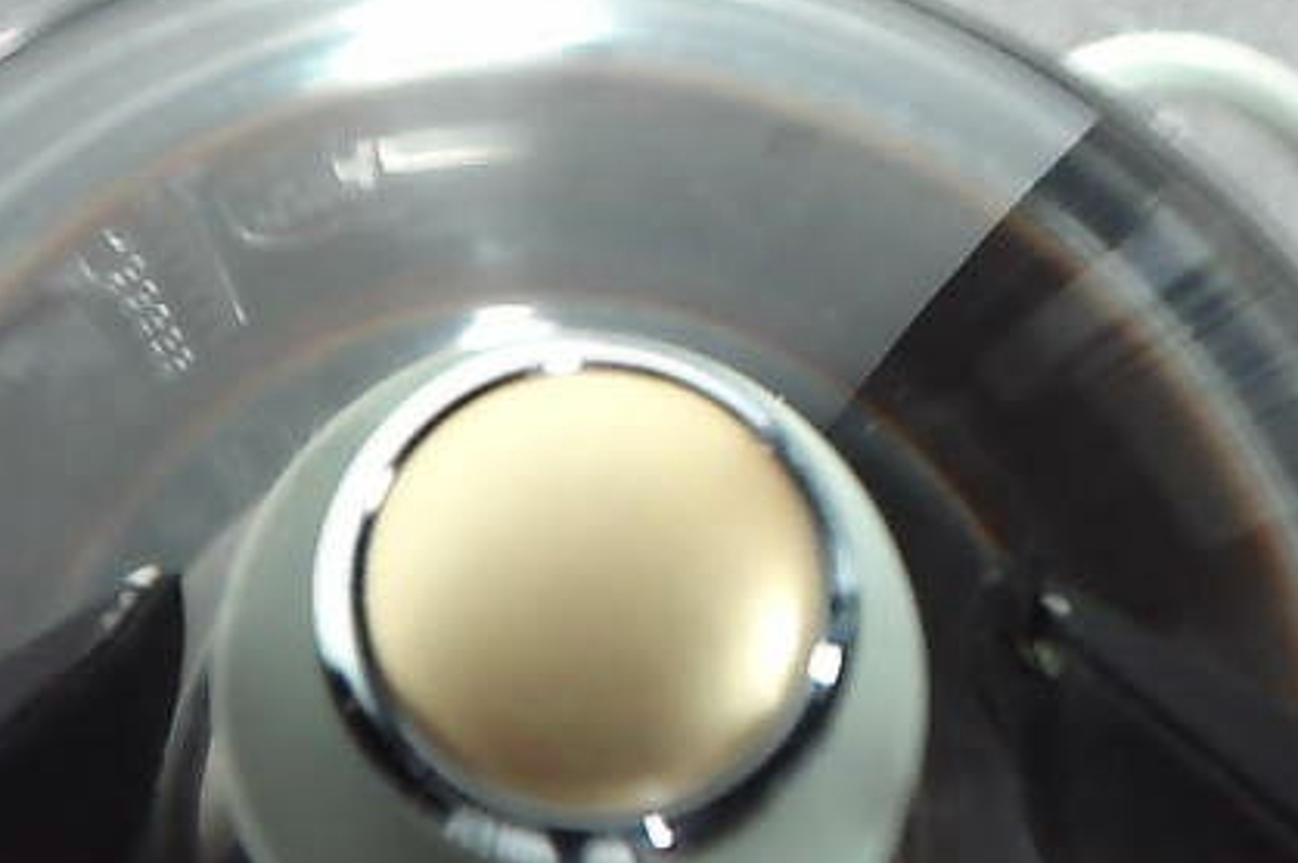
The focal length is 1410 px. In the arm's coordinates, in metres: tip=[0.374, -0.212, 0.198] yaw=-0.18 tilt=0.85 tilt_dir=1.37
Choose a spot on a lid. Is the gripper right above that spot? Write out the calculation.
Lid: pixel (20, 364)
Going straight down, the gripper lands at: (584, 612)
Gap right in the image ≈ -0.081 m
Gap up in the image ≈ 0.054 m
Image right, in the arm's axes = (cos(yaw), sin(yaw)) = (cos(-0.18), sin(-0.18)) = (0.984, -0.179)
Image up, in the arm's axes = (-sin(yaw), cos(yaw)) = (0.179, 0.984)
Move = gap right * image right + gap up * image up = -0.081 * (0.984, -0.179) + 0.054 * (0.179, 0.984) = (-0.070, 0.068) m
New position = tip + move = (0.374, -0.212) + (-0.070, 0.068) = (0.304, -0.144) m
Length of the move = sqrt((-0.070)^2 + 0.068^2) = 0.098 m
Lined up (within 0.02 m)? 0.098 >= 0.02, so no
